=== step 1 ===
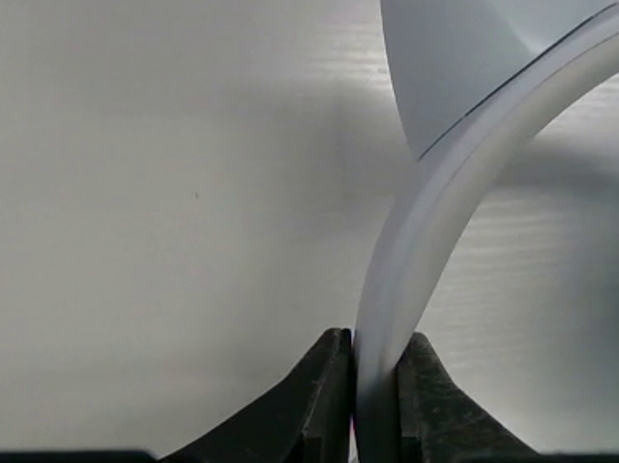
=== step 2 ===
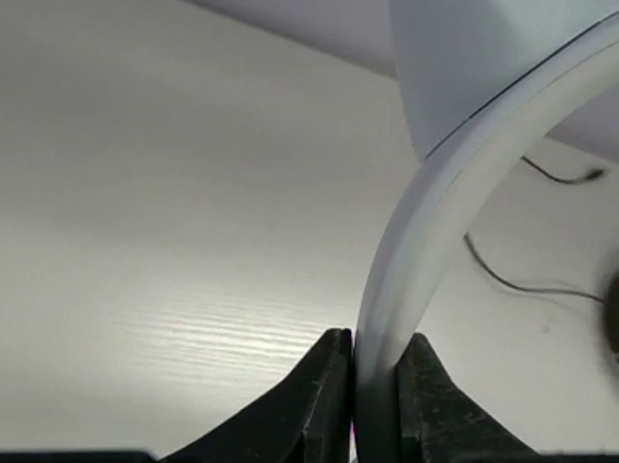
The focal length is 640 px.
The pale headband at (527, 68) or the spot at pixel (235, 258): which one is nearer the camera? the pale headband at (527, 68)
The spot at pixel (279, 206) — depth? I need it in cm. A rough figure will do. 48 centimetres
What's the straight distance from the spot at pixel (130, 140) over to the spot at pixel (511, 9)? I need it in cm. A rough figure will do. 37 centimetres
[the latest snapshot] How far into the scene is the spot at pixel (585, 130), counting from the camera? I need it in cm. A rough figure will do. 60 centimetres
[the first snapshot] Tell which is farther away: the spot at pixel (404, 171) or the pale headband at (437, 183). the spot at pixel (404, 171)
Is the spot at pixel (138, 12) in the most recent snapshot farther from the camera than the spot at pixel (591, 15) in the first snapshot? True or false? true
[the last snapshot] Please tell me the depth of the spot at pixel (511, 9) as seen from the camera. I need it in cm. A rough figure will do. 12 centimetres
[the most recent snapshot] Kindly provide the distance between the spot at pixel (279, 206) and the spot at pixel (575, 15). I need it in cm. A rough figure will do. 37 centimetres
